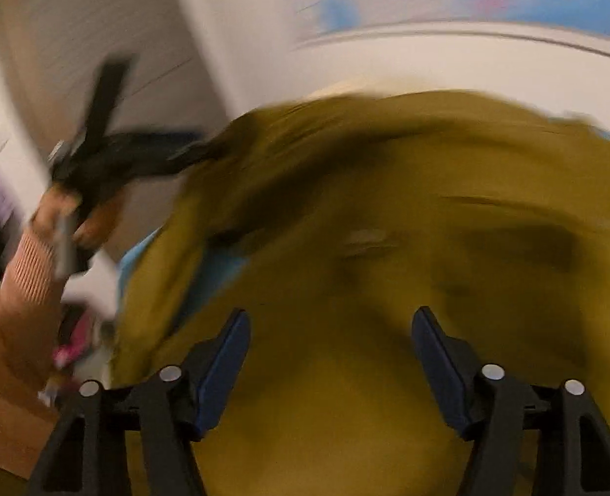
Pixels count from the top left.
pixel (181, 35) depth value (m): 1.02
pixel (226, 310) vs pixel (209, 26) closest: pixel (226, 310)
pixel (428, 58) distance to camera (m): 0.31
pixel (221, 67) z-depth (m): 1.00
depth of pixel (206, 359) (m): 0.08
